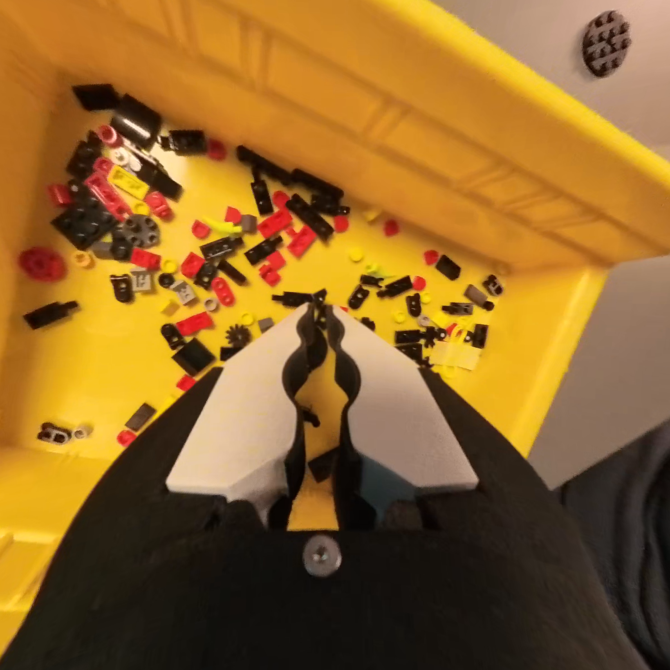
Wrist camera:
### Please compare the yellow bin at (356, 99) and the spot at pixel (372, 147) and say which is nearer to the camera.
the yellow bin at (356, 99)

### Please compare the black round plate at (606, 48) and the spot at pixel (394, 33) and say which is nearer to the camera.
the spot at pixel (394, 33)

### Please compare the spot at pixel (393, 165) and the spot at pixel (195, 431) and say which is nearer to the camera.
the spot at pixel (195, 431)

### Please compare the spot at pixel (611, 542) and the spot at pixel (55, 104) and say which is nearer to the camera.
the spot at pixel (55, 104)

